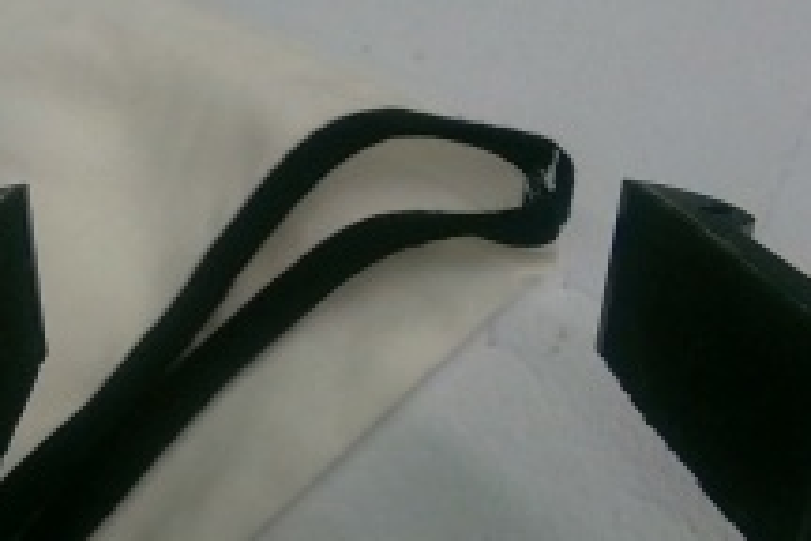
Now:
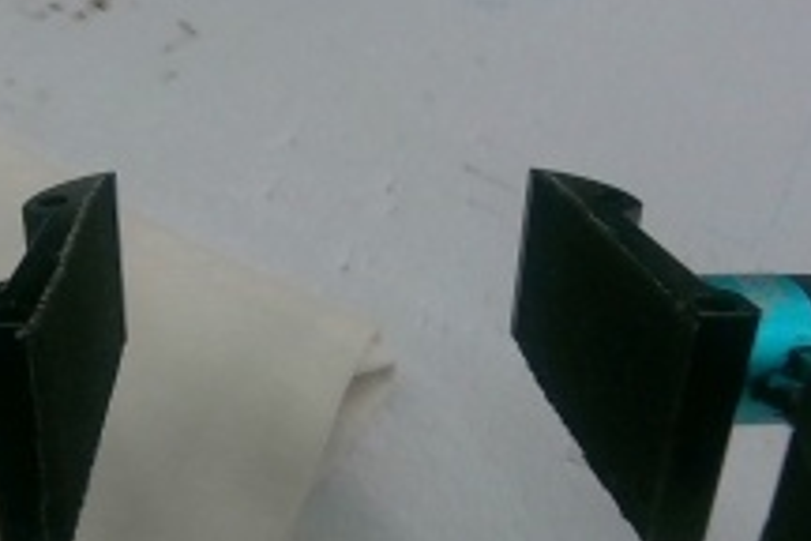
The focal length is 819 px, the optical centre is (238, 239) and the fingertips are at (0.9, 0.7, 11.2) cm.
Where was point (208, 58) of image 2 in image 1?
[110, 52]
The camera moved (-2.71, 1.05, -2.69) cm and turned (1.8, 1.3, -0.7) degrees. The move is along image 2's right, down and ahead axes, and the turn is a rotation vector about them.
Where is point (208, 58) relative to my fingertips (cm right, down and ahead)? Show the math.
Same point in image 1: (110, 52)
Lens distortion: small
Without the rotation = (110, 52) rotated by (-1.8, -1.3, 0.7) degrees = (94, 77)
Shift in x = 94 − 208 = -114 px
Pixels from centre = 94 − 238 = -144 px
Depth = (focal length × move right − pixels from centre × move ahead) ÷ shift = (819 × (-2.71) − (-144) × (-2.69)) ÷ (-114) = (-2219.49 − 387.36) ÷ (-114) = -2606.85 ÷ (-114) = 22.9 cm
Right of the camera = (x − centre x) × depth ÷ focal length = (208 − 238) × 22.9 ÷ 819 = -0.8 cm
Down from the camera = (y − centre y) × depth ÷ focal length = (58 − 239) × 22.9 ÷ 819 = -5.1 cm
Offset = (right, down, depth) − fingertips = (-0.8, -5.1, 22.9) − (0.9, 0.7, 11.2) = (-1.7, -5.8, 11.7) cm
Between the fingers? no
